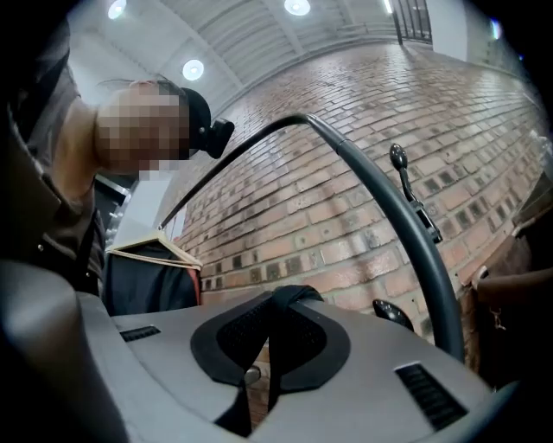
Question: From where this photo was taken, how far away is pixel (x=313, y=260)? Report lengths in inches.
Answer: 13.3 in.

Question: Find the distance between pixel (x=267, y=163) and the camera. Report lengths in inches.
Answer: 24.2 in.

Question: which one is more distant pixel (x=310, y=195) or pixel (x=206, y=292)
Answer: Pixel (x=206, y=292).

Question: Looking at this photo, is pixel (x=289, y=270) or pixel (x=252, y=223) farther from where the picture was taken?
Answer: Pixel (x=252, y=223).

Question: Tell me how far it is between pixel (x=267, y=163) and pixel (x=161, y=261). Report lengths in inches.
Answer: 27.0 in.

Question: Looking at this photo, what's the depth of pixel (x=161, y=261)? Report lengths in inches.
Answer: 18.2 in.

